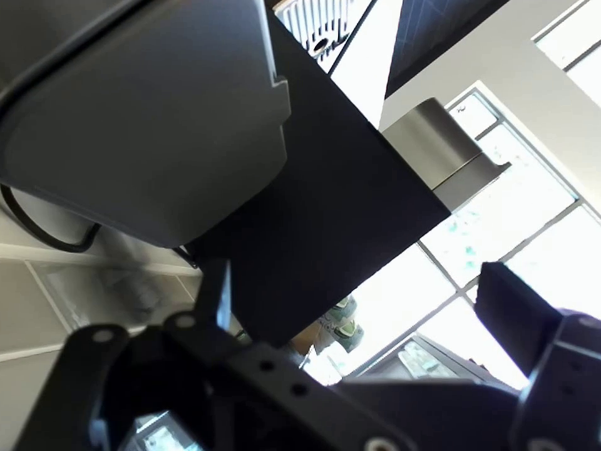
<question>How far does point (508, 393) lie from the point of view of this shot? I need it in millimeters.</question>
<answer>about 97 millimeters</answer>
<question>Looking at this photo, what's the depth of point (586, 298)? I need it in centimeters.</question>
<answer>about 358.6 centimeters</answer>
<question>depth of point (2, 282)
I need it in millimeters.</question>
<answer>about 379 millimeters</answer>
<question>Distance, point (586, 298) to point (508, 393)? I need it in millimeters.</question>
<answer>about 4088 millimeters</answer>
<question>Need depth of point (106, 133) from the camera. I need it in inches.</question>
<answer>about 6.6 inches</answer>
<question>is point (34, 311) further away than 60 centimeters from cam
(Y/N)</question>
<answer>N</answer>
